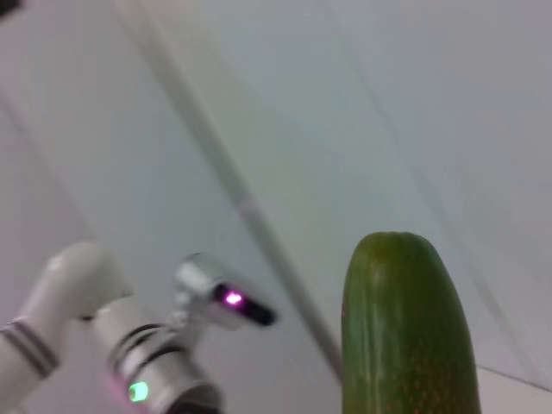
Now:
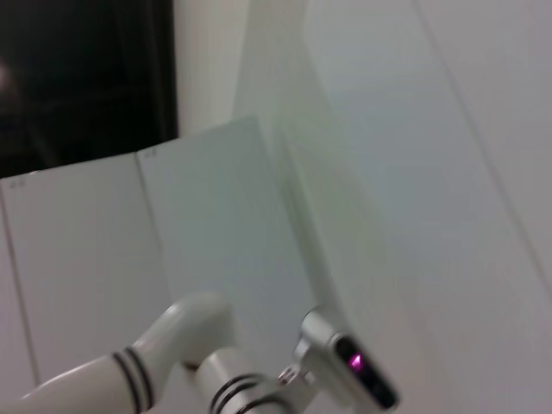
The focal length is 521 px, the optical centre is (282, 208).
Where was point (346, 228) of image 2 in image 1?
[227, 105]
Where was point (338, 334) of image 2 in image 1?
[215, 282]
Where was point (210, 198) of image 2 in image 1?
[79, 89]
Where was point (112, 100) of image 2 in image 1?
out of view
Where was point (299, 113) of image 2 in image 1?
out of view
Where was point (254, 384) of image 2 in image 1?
[150, 334]
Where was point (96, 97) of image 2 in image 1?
out of view
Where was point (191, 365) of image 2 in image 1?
[84, 316]
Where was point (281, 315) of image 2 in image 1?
[185, 194]
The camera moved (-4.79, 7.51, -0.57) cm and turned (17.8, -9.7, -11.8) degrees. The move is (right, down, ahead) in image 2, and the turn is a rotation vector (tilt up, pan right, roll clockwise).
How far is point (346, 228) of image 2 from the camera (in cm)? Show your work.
Same point in image 1: (227, 105)
Lens distortion: small
Without the rotation = (227, 105) rotated by (-17.8, 9.7, 11.8) degrees = (321, 268)
Parallax in y = 268 - 228 = 40 px
Pixels from centre = 268 - 208 = 60 px
Depth = (focal length * move down - pixels from centre * move ahead) / parallax = (521 * 7.51 - 60 * (-0.57)) / 40 = (3912.71 - (-34.2)) / 40 = 3946.91 / 40 = 98.7 cm
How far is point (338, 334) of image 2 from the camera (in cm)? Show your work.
Same point in image 1: (215, 282)
Lens distortion: small
Without the rotation = (215, 282) rotated by (-17.8, 9.7, 11.8) degrees = (269, 450)
Parallax in y = 450 - 334 = 116 px
Pixels from centre = 450 - 208 = 242 px
Depth = (focal length * move down - pixels from centre * move ahead) / parallax = (521 * 7.51 - 242 * (-0.57)) / 116 = (3912.71 - (-137.94)) / 116 = 4050.65 / 116 = 34.9 cm
